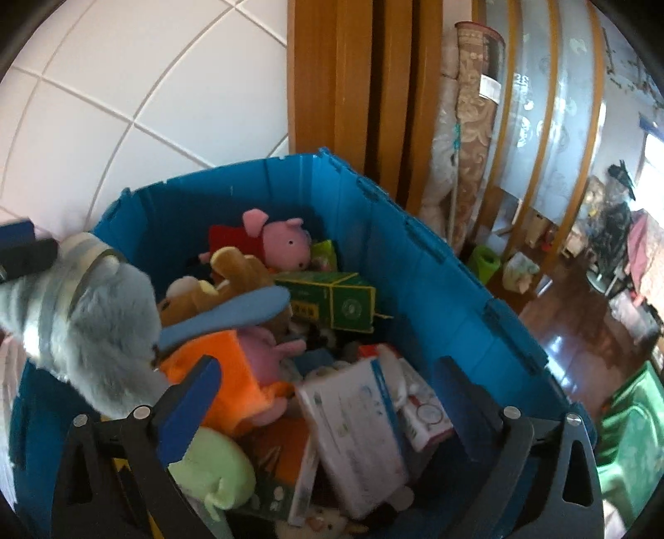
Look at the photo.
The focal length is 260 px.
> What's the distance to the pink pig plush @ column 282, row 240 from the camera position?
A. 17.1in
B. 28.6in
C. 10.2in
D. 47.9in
A.
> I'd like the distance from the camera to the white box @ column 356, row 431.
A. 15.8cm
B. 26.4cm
A.
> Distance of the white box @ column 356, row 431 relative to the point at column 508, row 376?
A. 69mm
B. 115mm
B.
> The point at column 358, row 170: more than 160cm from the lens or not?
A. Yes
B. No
B.
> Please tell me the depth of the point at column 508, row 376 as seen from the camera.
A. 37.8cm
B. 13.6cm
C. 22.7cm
B.
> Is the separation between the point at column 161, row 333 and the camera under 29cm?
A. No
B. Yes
B.
